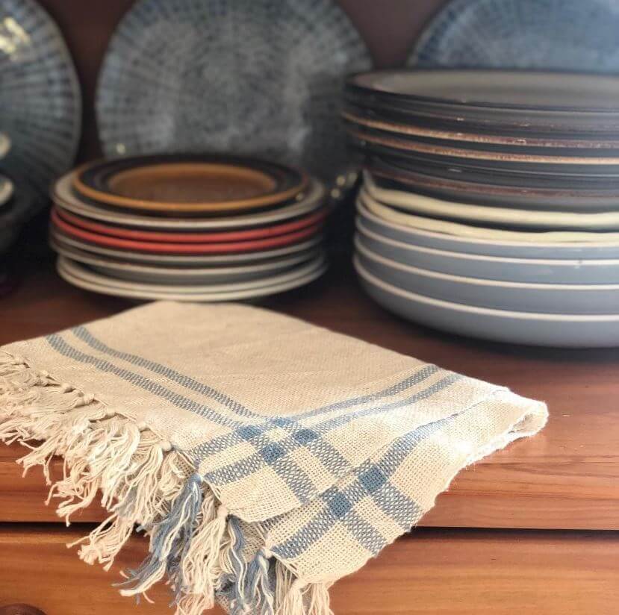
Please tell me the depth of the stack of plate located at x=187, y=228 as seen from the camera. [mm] The camera sees the stack of plate located at x=187, y=228 at a depth of 885 mm.
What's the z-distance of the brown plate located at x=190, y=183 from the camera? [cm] From the viewpoint of this photo, the brown plate located at x=190, y=183 is 98.2 cm away.
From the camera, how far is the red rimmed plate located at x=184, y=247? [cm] The red rimmed plate located at x=184, y=247 is at a depth of 88.4 cm.
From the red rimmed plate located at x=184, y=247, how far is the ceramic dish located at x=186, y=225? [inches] The vector from the red rimmed plate located at x=184, y=247 to the ceramic dish located at x=186, y=225 has a length of 0.7 in.
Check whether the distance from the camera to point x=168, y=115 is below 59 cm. nope
